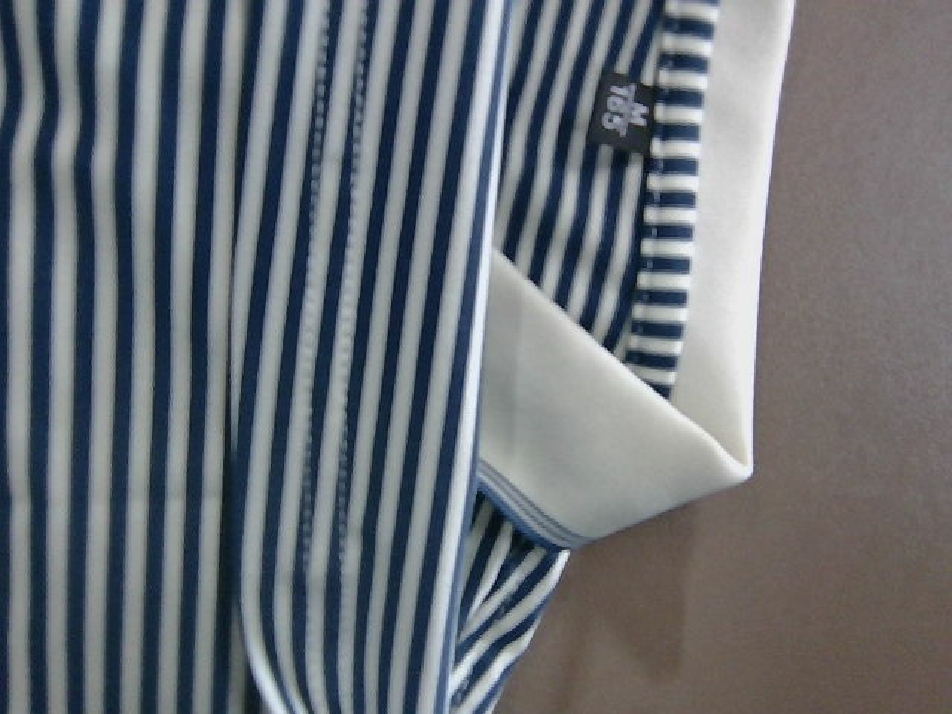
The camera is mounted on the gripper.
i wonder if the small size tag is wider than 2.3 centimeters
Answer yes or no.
no
